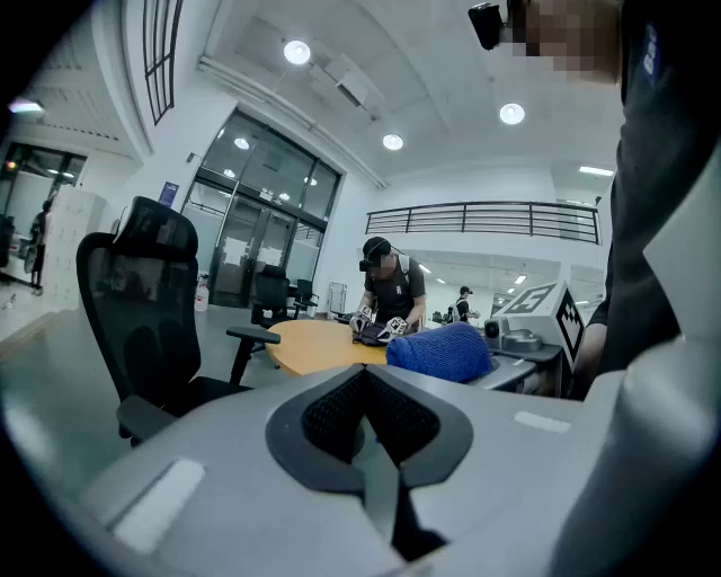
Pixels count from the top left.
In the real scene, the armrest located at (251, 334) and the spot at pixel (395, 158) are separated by 5.6 m, point to point.
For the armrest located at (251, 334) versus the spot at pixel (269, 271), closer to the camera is the armrest located at (251, 334).
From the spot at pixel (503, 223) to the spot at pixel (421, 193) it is 2.3 m.
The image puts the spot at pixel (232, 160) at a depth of 2.7 m.
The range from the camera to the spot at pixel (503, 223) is 3.0 m.
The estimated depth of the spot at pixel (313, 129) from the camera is 3.3 m.
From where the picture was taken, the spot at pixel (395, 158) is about 4.4 m away.
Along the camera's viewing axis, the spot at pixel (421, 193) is 4.4 m out.
